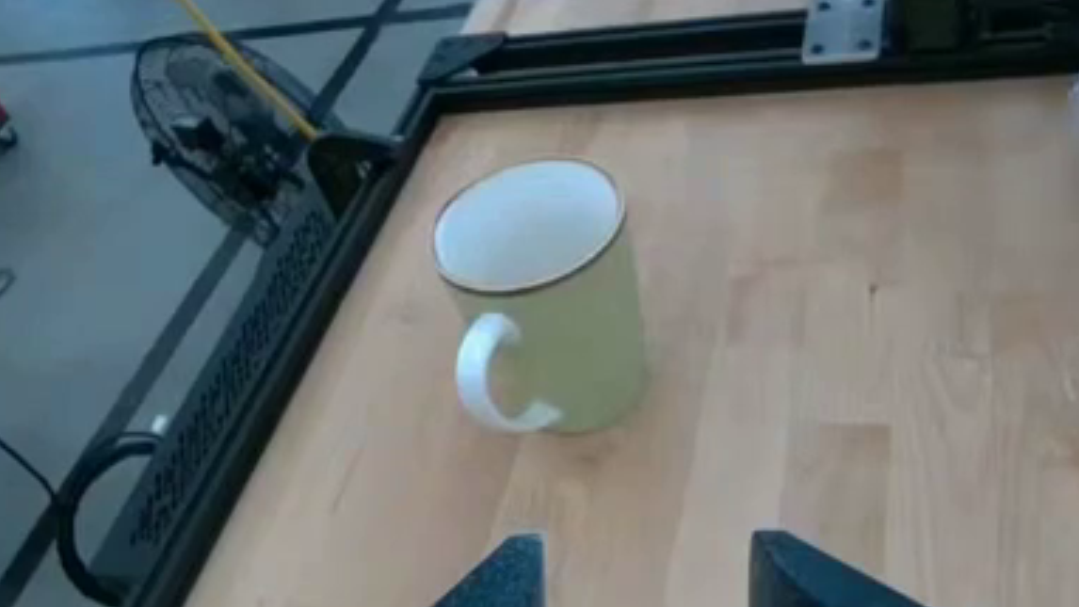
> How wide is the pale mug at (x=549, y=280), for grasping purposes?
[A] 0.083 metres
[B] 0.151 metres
A
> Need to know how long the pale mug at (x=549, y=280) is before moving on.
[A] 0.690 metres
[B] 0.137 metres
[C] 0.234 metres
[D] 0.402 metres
B
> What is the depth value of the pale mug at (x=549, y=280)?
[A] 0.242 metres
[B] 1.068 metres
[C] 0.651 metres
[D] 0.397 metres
D
